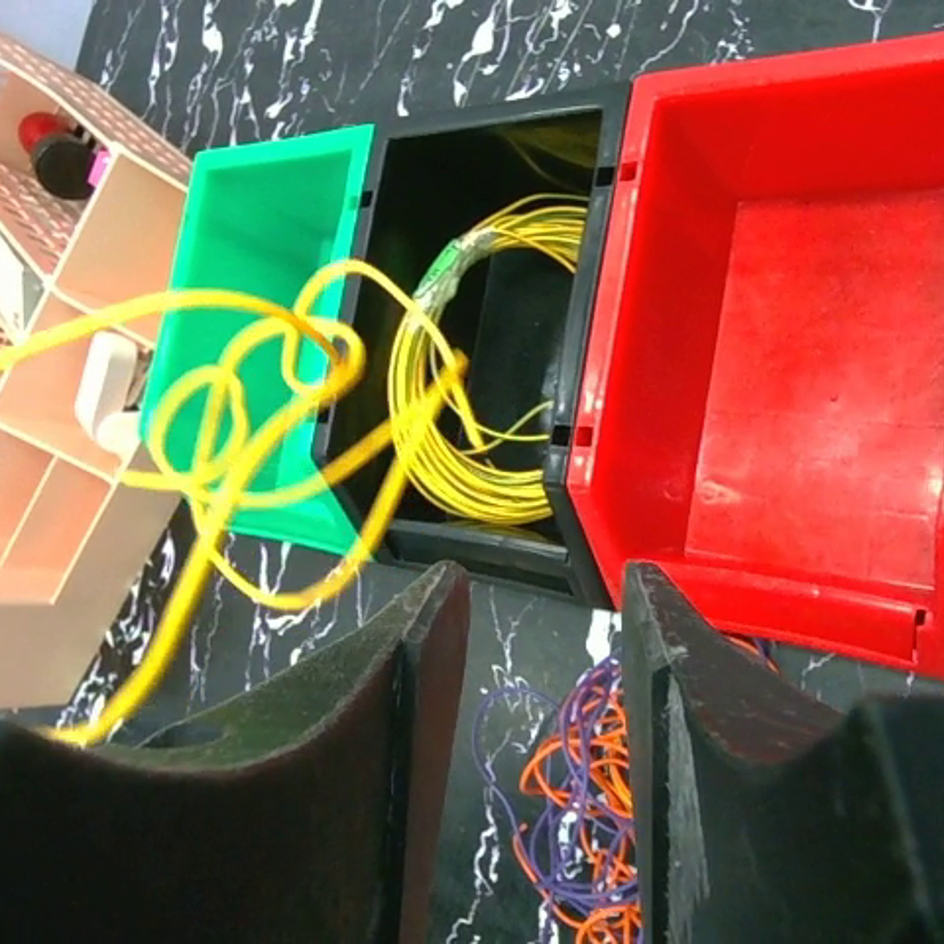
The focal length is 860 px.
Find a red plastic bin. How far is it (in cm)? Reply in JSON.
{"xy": [823, 207], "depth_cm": 32.2}
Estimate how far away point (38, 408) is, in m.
0.47
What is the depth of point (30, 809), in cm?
3.9
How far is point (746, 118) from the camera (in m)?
0.28
